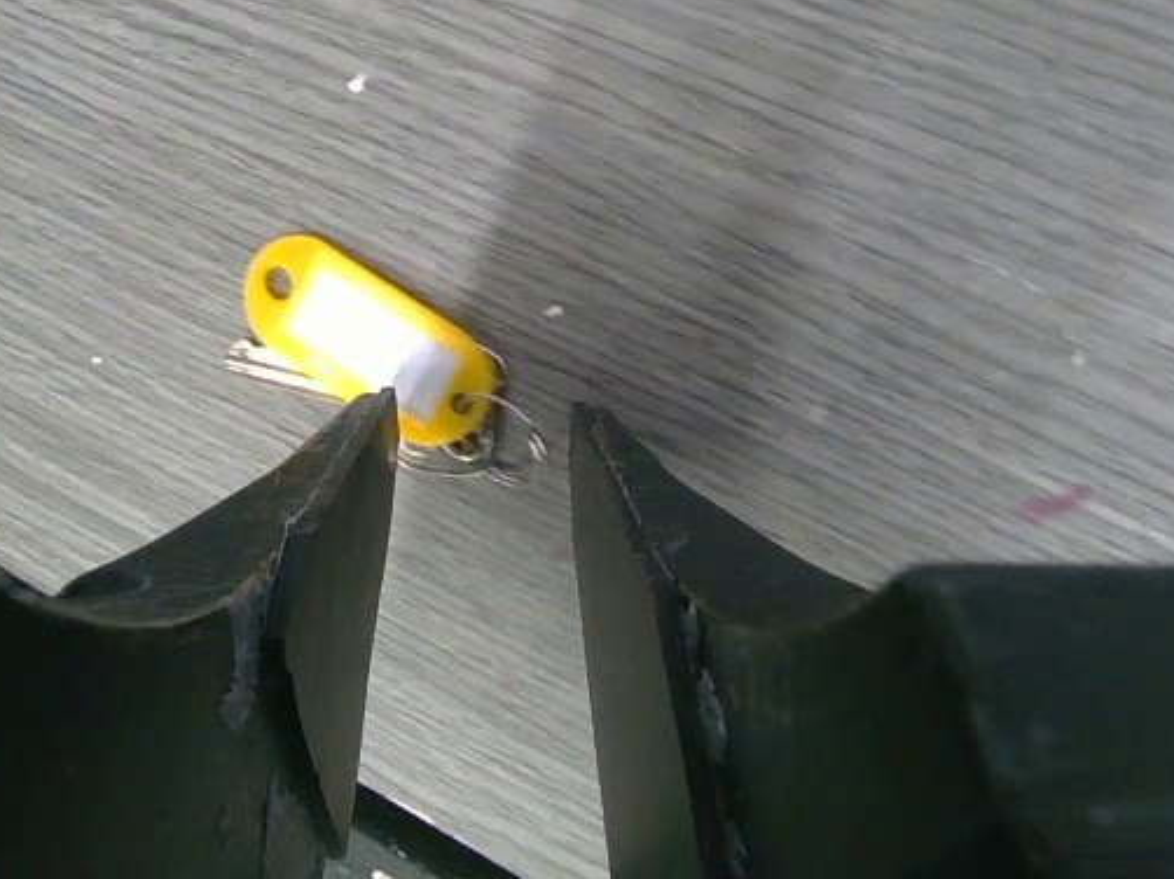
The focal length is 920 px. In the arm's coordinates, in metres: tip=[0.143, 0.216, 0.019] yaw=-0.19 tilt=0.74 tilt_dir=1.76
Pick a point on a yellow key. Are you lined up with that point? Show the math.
Yellow key: at (354, 330)
Spot straight below the gripper: (486, 420)
Offset right in the image: about -0.023 m
Offset up in the image: about 0.014 m
Image right, in the arm's axes = (cos(yaw), sin(yaw)) = (cos(-0.19), sin(-0.19)) = (0.982, -0.189)
Image up, in the arm's axes = (-sin(yaw), cos(yaw)) = (0.189, 0.982)
Move = offset right * image right + offset up * image up = -0.023 * (0.982, -0.189) + 0.014 * (0.189, 0.982) = (-0.020, 0.018) m
Goal = tip + move = (0.143, 0.216) + (-0.020, 0.018) = (0.123, 0.234) m
Distance to move = sqrt((-0.020)^2 + 0.018^2) = 0.027 m
Lined up (within 0.02 m)? 0.027 >= 0.02, so no
